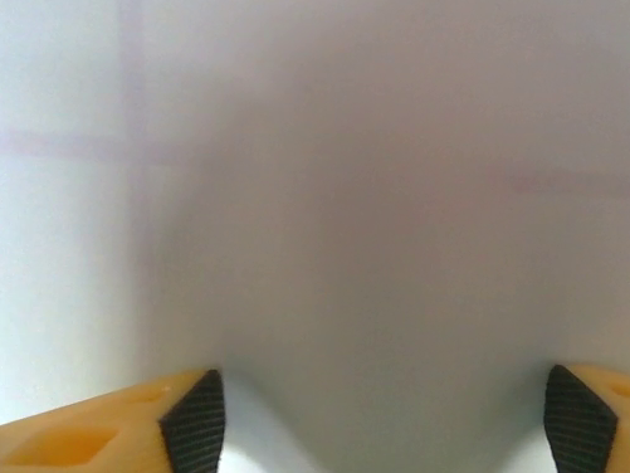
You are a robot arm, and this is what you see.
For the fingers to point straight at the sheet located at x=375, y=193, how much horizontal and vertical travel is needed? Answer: Depth aside, aligning with the sheet located at x=375, y=193 needs a move of 0.2 cm to the left and 3.7 cm up.
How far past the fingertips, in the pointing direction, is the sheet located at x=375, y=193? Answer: The approach-axis offset between the TCP and the sheet located at x=375, y=193 is 0.8 cm.
